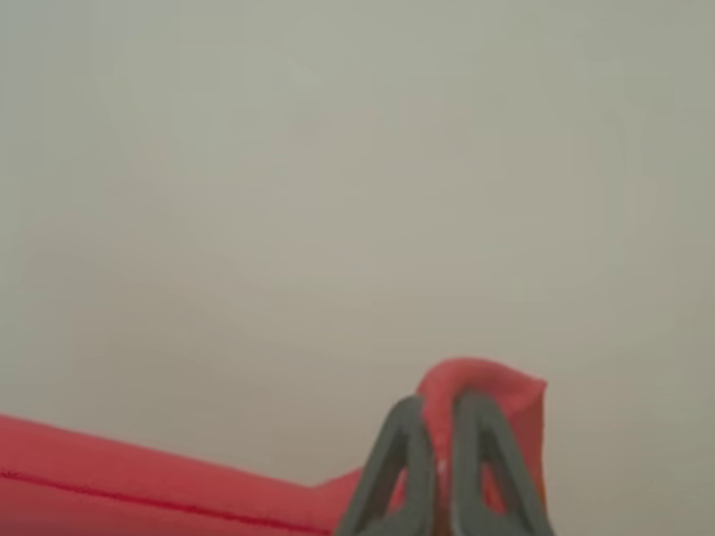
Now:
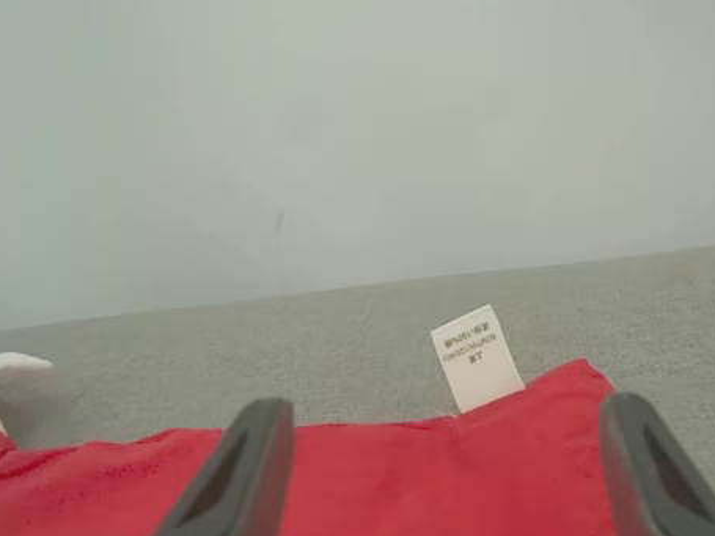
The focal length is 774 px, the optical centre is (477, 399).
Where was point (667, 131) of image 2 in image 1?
out of view
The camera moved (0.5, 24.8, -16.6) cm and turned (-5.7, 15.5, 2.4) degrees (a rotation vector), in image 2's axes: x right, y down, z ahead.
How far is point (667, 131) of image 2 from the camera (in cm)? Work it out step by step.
In image 1: out of view, so can't triangulate
Estimated depth ≈ 56.6 cm
